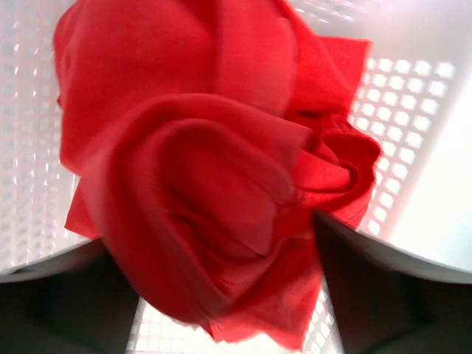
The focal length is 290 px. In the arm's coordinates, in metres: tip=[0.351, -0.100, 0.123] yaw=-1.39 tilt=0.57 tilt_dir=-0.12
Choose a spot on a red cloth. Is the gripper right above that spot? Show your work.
Red cloth: pixel (209, 136)
Going straight down, the gripper lands at: (234, 214)
Gap right in the picture ≈ -0.013 m
Gap up in the picture ≈ 0.044 m
Picture right, in the arm's axes = (cos(yaw), sin(yaw)) = (cos(-1.39), sin(-1.39)) = (0.180, -0.984)
Picture up, in the arm's axes = (-sin(yaw), cos(yaw)) = (0.984, 0.180)
Move = gap right * picture right + gap up * picture up = -0.013 * (0.180, -0.984) + 0.044 * (0.984, 0.180) = (0.041, 0.021) m
Goal = tip + move = (0.351, -0.100) + (0.041, 0.021) = (0.392, -0.079) m
Length of the move = sqrt(0.041^2 + 0.021^2) = 0.046 m
Lined up (within 0.02 m)? 0.046 >= 0.02, so no
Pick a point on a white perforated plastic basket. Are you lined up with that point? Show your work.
White perforated plastic basket: pixel (411, 105)
Going straight down, the gripper lands at: (234, 214)
Gap right in the picture ≈ 0.192 m
Gap up in the picture ≈ 0.042 m
Picture right, in the arm's axes = (cos(yaw), sin(yaw)) = (cos(-1.39), sin(-1.39)) = (0.180, -0.984)
Picture up, in the arm's axes = (-sin(yaw), cos(yaw)) = (0.984, 0.180)
Move = gap right * picture right + gap up * picture up = 0.192 * (0.180, -0.984) + 0.042 * (0.984, 0.180) = (0.076, -0.181) m
Goal = tip + move = (0.351, -0.100) + (0.076, -0.181) = (0.427, -0.281) m
Length of the move = sqrt(0.076^2 + (-0.181)^2) = 0.196 m
Lined up (within 0.02 m)? 0.196 >= 0.02, so no
